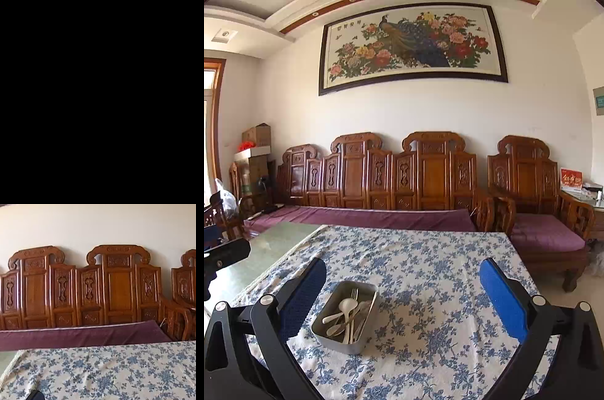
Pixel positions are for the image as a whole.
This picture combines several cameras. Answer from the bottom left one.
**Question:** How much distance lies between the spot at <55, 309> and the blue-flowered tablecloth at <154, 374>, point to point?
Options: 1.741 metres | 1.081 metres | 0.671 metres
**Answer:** 1.081 metres

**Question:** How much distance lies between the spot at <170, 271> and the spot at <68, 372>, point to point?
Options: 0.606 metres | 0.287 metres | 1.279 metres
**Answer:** 1.279 metres

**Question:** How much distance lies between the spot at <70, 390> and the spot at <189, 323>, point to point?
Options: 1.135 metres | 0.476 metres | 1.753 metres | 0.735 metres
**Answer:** 0.735 metres

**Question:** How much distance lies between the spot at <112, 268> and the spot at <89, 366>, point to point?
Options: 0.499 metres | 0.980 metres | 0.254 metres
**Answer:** 0.980 metres

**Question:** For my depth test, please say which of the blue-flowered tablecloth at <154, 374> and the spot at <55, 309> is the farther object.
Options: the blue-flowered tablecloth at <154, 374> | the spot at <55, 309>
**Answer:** the spot at <55, 309>

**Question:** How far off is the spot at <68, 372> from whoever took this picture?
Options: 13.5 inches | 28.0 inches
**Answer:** 28.0 inches

